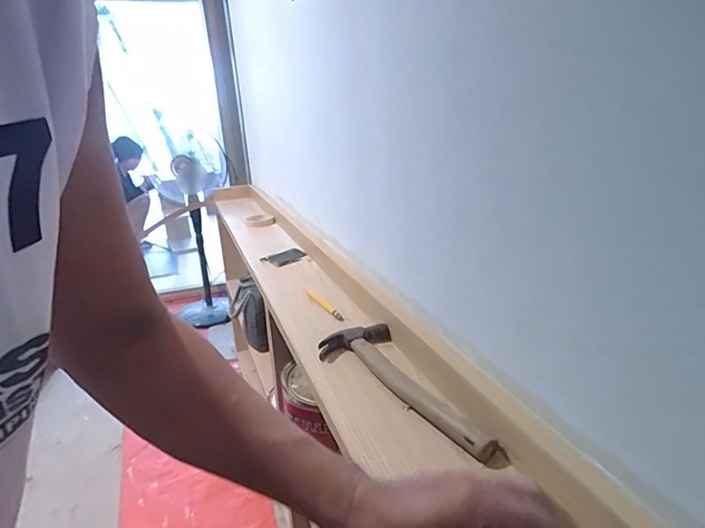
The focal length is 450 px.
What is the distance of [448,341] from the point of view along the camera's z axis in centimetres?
56.5

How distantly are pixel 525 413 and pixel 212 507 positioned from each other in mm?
1310

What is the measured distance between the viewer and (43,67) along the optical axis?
0.206 m

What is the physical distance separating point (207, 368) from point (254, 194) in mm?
1386

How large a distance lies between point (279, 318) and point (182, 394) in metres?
0.457

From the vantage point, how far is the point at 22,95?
0.198 metres

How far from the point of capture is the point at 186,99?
2398 mm

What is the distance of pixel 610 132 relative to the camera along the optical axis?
0.199 metres

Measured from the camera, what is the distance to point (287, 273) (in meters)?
1.001

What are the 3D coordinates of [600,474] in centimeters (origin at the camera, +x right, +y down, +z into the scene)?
(19.8, 16.8, 35.9)

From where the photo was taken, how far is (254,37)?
1.251 meters

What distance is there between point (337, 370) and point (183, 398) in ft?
1.081

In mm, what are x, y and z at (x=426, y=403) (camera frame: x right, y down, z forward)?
(84, 159, 511)

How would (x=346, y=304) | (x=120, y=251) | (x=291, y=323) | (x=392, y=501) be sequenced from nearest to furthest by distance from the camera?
(x=392, y=501)
(x=120, y=251)
(x=291, y=323)
(x=346, y=304)

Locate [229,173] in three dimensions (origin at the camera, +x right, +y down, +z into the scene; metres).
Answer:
(-0.682, -0.501, 2.495)

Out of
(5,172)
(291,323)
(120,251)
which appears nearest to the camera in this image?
(5,172)

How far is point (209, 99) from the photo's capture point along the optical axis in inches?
93.37

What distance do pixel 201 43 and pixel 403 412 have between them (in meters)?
2.354

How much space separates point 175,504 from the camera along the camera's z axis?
1436 millimetres

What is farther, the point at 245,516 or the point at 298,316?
the point at 245,516

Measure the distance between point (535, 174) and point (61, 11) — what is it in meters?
0.303

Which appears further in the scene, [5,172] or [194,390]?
[194,390]

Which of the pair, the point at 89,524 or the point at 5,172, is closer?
the point at 5,172
